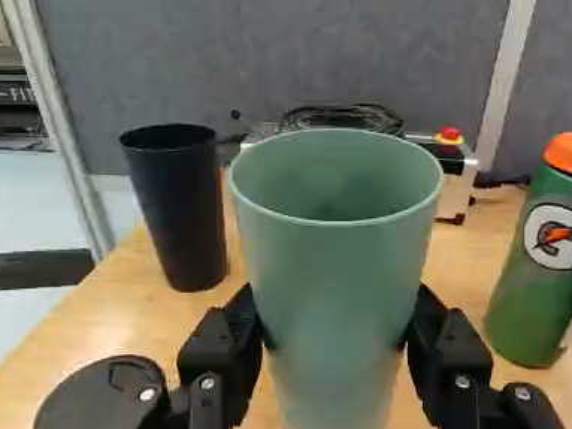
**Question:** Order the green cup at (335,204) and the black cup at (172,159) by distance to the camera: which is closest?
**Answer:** green cup

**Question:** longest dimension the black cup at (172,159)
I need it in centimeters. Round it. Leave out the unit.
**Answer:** 18

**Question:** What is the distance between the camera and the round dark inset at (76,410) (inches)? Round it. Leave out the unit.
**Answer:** 11

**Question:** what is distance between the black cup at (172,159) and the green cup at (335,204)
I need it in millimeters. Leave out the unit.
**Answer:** 201

